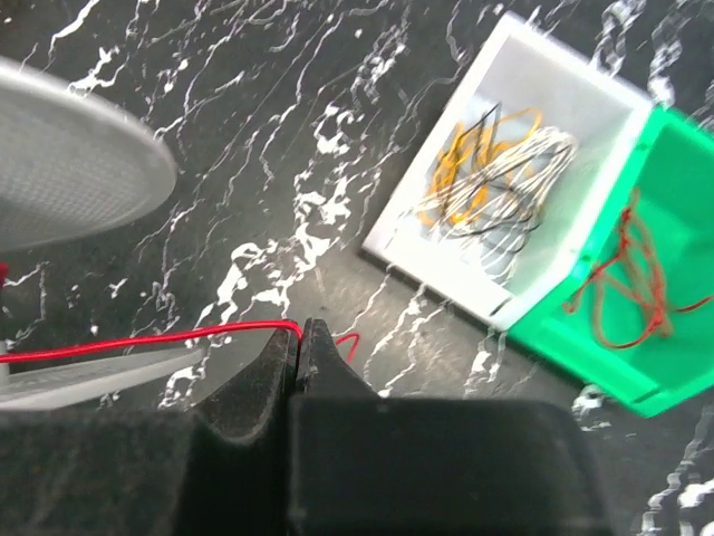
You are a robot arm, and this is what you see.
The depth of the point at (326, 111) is 0.392 m.
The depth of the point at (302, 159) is 0.383 m.
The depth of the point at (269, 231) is 0.371 m.
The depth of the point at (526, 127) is 0.390 m.
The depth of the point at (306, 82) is 0.393 m.
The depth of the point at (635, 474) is 0.381 m.
